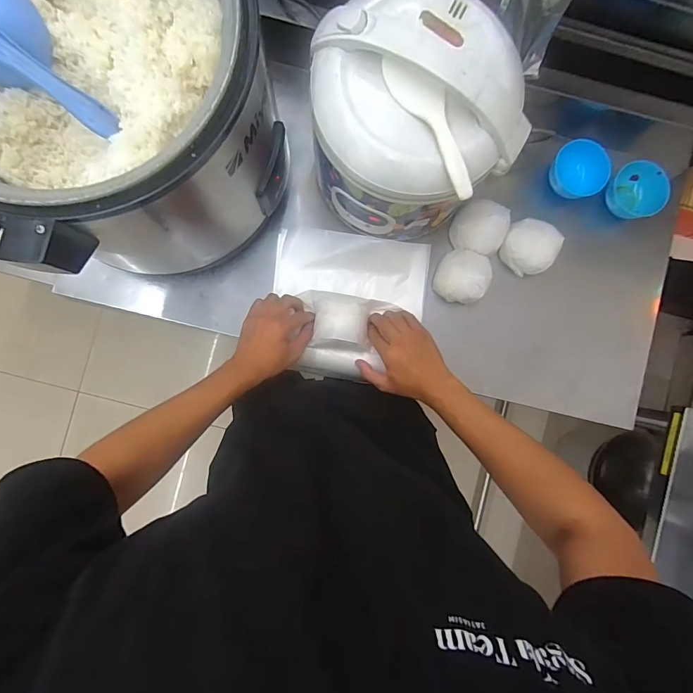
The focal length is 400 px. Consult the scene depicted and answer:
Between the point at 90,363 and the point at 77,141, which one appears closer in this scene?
the point at 77,141

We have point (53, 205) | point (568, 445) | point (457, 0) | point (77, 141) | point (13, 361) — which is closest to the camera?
point (53, 205)

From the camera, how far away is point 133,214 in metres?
0.615

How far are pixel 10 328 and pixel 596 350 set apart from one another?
6.535ft

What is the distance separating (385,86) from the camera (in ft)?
1.430

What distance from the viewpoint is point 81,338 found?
1661 millimetres

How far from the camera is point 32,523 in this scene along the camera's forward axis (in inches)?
11.95

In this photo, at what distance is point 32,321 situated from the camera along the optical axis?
1.600 metres

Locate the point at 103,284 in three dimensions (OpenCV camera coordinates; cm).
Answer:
(-40.7, -10.4, 66.3)

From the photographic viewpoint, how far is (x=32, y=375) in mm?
1654

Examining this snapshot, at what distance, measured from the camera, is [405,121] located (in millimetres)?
436

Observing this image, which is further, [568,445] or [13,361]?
[13,361]

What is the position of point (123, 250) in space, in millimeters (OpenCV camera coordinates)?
(-365, -158, 647)

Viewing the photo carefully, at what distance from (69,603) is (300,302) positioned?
1.590 ft

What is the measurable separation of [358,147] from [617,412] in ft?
2.020

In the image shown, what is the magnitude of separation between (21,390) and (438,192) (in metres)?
1.912

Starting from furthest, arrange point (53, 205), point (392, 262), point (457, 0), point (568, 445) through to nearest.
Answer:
point (568, 445), point (392, 262), point (457, 0), point (53, 205)

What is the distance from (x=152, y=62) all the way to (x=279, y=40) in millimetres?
307

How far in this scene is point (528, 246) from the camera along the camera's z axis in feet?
2.067

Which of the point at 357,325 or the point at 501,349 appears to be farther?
the point at 501,349

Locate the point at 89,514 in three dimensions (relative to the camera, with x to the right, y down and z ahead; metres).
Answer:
(-0.212, 0.138, 0.327)

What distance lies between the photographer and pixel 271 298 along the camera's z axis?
2.022ft

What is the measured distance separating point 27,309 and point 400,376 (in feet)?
5.572
